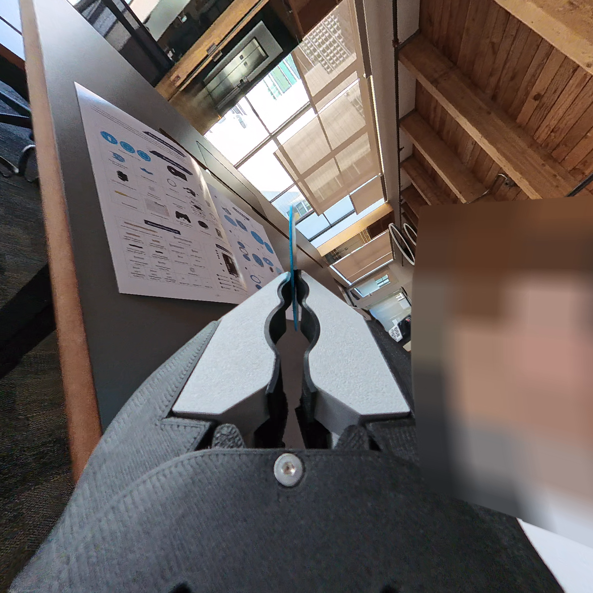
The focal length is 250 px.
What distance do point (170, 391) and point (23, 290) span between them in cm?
44.5

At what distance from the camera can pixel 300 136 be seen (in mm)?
3996

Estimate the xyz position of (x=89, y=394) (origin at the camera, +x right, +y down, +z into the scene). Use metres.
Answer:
(-0.122, 0.058, 0.147)

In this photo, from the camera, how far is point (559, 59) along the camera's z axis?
1.973 metres

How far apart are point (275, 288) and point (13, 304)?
1.513 ft

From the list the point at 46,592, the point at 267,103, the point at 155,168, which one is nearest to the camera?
the point at 46,592

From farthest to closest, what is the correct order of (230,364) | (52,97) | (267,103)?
1. (267,103)
2. (52,97)
3. (230,364)

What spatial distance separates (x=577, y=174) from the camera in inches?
92.93

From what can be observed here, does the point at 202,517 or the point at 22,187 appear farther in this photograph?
the point at 22,187

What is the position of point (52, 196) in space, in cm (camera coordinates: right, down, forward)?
(-19.8, -8.1, 20.1)

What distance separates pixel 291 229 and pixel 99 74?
1.375ft

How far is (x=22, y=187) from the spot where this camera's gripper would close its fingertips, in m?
2.054

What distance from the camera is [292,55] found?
2984mm

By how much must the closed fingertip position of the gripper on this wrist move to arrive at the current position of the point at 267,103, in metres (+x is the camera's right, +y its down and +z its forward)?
(-0.407, -2.744, 3.400)

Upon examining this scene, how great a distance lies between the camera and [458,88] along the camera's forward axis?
2.927m

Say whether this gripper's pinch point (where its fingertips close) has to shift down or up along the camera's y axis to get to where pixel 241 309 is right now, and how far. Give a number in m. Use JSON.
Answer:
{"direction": "down", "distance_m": 0.020}

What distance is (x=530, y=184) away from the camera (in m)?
2.522

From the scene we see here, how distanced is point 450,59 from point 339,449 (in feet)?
14.789

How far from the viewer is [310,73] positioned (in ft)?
10.716

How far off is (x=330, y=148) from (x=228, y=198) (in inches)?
184.41

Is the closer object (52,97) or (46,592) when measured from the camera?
(46,592)

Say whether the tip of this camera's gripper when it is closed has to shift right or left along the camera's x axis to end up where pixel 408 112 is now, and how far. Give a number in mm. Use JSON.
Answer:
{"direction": "right", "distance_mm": 1956}

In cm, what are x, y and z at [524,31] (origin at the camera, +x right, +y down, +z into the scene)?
(192.0, -223.2, 209.4)

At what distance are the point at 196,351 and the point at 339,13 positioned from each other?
425.2 cm

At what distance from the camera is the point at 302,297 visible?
12.2 centimetres

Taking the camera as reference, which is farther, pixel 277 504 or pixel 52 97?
pixel 52 97

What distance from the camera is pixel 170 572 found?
3.9 centimetres
